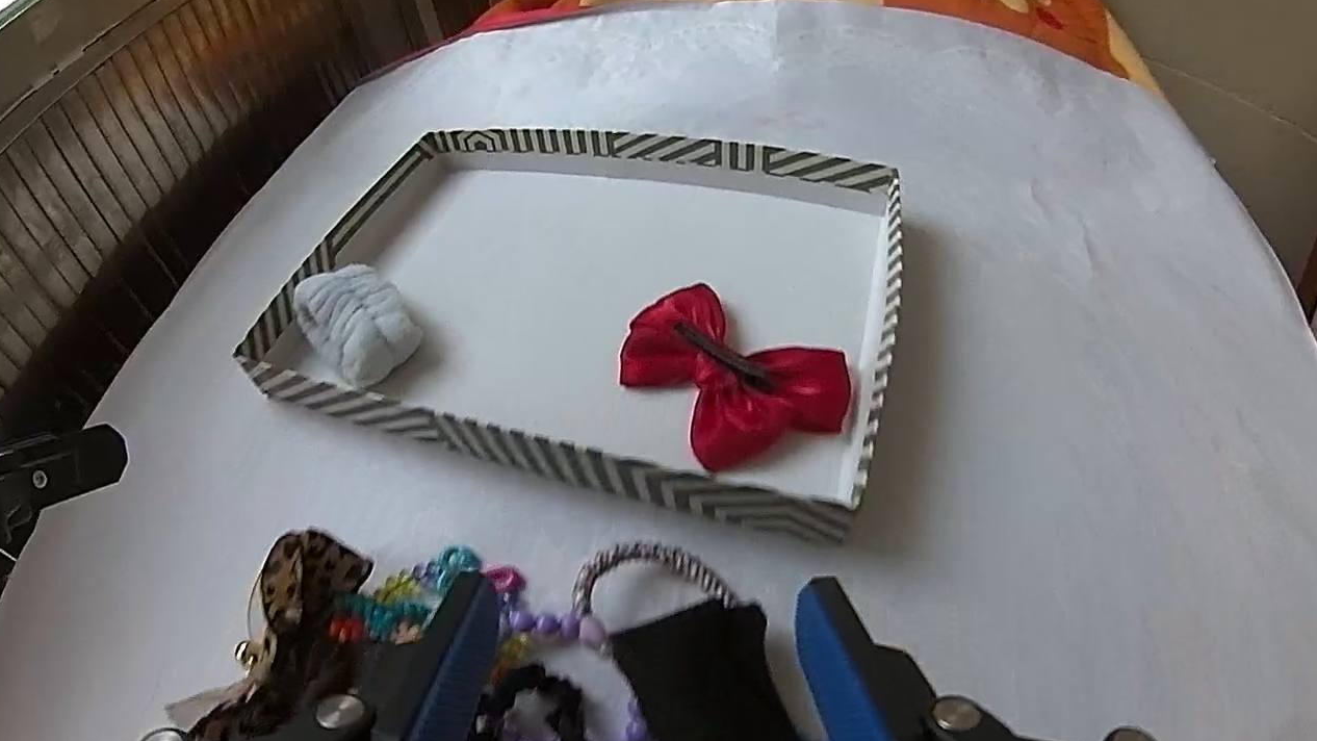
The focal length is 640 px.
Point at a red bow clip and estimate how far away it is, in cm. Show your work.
Pixel: (733, 379)
Edge pixels: (626, 338), (824, 435)
Size in the image = √((824 − 626)² + (435 − 338)²) = 220 px
Actual size ≈ 10.2 cm
Depth = focal length × actual size ÷ size in the image = 640 × 10.2 ÷ 220 = 29.7 cm
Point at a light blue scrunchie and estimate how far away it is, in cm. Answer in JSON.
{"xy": [359, 327], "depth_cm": 30.2}
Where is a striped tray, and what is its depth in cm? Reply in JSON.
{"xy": [567, 452], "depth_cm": 24.5}
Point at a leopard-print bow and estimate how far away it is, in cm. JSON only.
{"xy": [307, 597], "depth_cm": 22.4}
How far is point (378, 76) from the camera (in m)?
0.537
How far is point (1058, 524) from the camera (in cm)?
23.4
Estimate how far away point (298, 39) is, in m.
0.551
